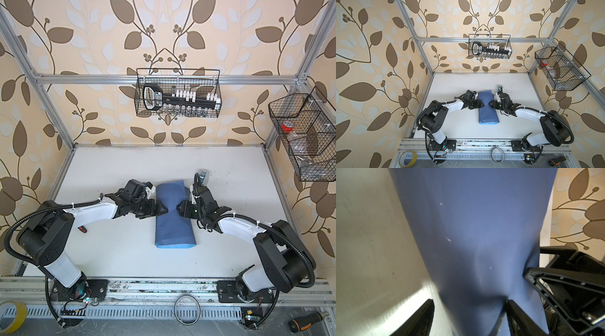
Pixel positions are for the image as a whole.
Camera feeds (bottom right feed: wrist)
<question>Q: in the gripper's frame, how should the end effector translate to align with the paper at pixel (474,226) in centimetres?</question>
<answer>Right 0.2 centimetres; up 7.6 centimetres.</answer>
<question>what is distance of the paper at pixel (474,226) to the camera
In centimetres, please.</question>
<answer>5.2 centimetres.</answer>
